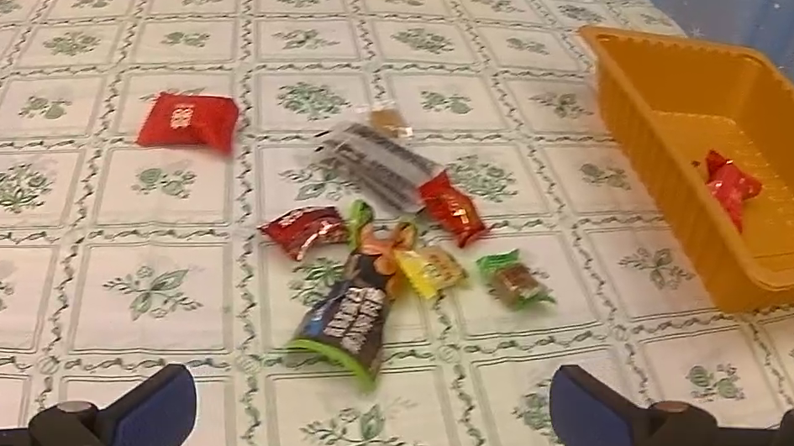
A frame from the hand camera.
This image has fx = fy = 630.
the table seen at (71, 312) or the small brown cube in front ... The table.
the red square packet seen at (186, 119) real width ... 0.035 metres.
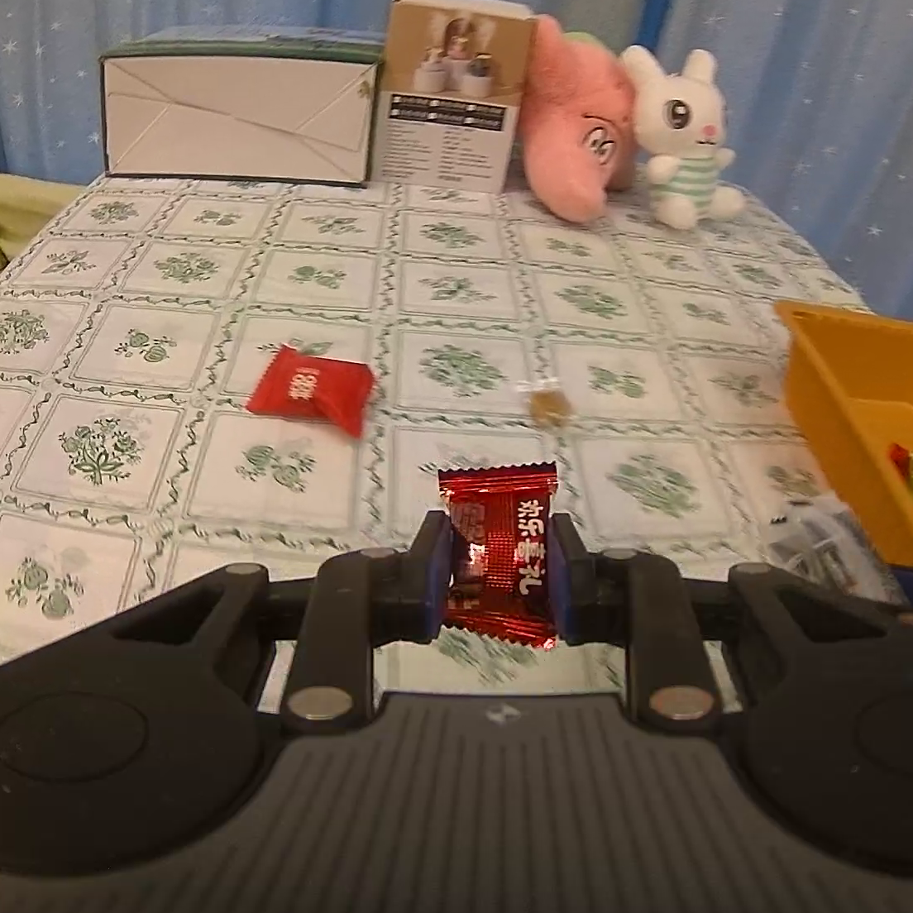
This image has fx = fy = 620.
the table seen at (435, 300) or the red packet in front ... The red packet.
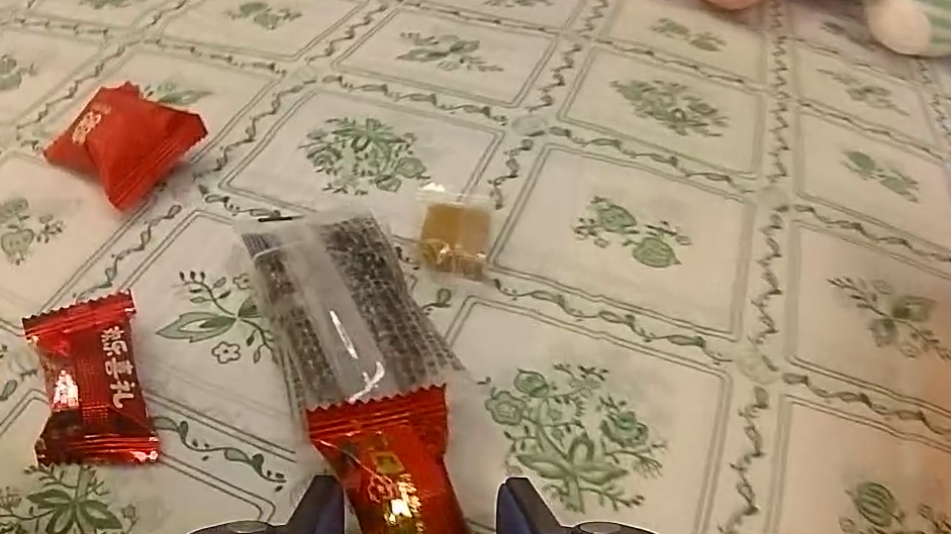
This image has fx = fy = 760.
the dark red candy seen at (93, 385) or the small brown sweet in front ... The dark red candy.
